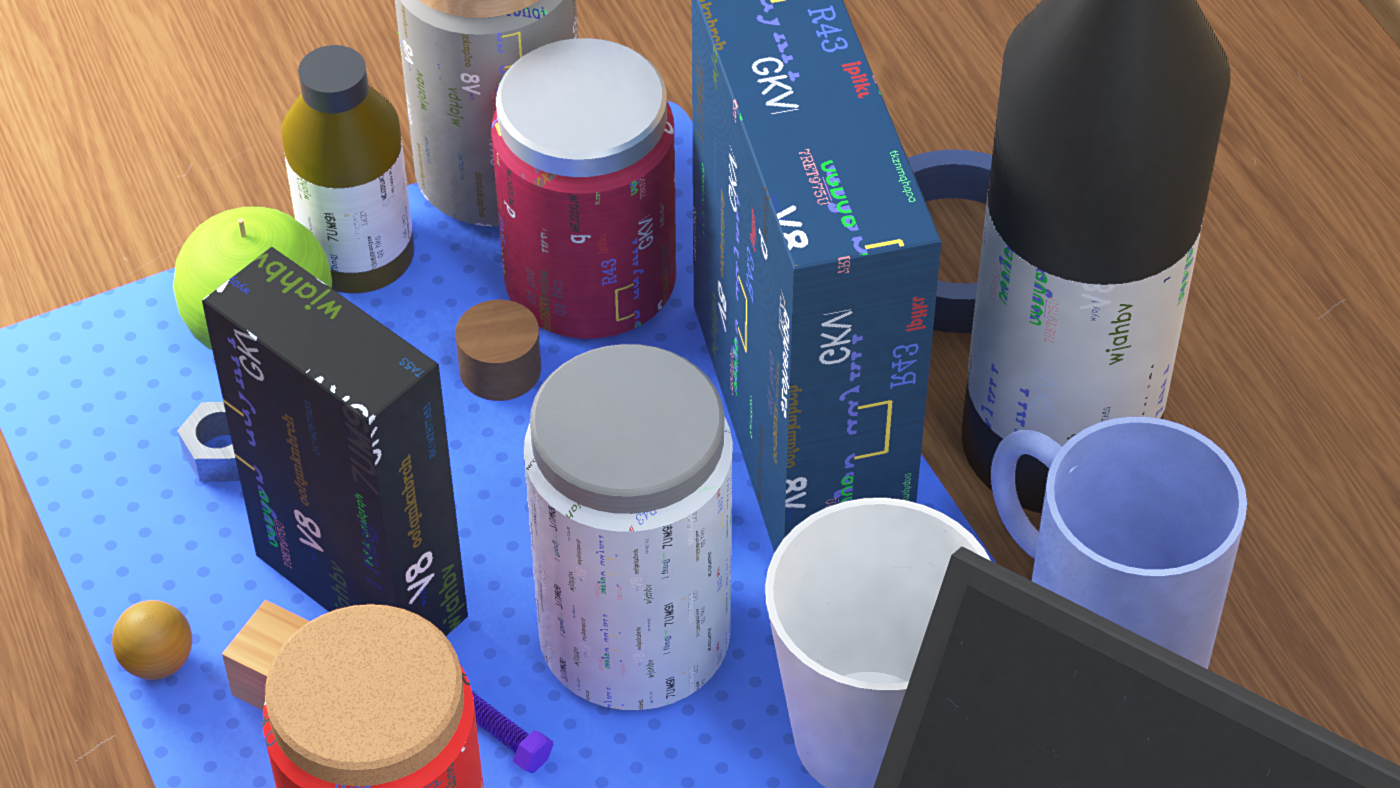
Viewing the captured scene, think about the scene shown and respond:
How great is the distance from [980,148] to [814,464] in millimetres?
284

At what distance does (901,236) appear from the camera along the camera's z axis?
3.525 feet

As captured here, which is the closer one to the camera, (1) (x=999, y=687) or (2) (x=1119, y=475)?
(1) (x=999, y=687)

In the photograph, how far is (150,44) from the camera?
1.434 metres

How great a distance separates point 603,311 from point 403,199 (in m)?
0.108

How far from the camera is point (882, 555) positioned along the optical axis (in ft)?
3.737

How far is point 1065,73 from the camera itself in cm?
106.2

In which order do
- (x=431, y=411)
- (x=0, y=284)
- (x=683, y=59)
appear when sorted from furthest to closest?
(x=683, y=59)
(x=0, y=284)
(x=431, y=411)

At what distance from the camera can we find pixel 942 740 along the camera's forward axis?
1.002 m

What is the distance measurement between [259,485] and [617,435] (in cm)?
18.2

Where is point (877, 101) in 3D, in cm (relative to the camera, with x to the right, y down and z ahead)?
(7.1, -11.6, 112.0)

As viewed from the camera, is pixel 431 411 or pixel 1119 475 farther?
pixel 1119 475

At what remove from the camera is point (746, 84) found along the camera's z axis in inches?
44.34

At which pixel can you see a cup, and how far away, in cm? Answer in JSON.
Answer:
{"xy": [855, 625], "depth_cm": 116.7}

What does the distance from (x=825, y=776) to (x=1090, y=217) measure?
252mm

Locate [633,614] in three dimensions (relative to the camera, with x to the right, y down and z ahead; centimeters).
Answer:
(-2.6, 8.8, 112.0)

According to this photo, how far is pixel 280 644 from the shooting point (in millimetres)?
1165

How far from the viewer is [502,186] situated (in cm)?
125.4
